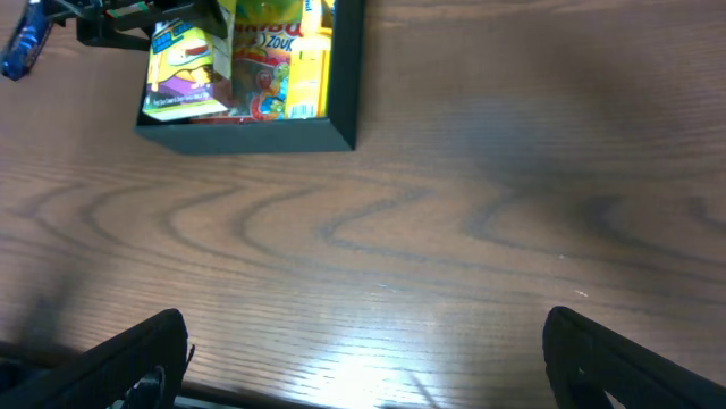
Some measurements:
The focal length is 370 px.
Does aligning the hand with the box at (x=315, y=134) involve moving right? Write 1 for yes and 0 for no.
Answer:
0
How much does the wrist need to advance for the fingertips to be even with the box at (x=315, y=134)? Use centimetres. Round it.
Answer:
26 cm
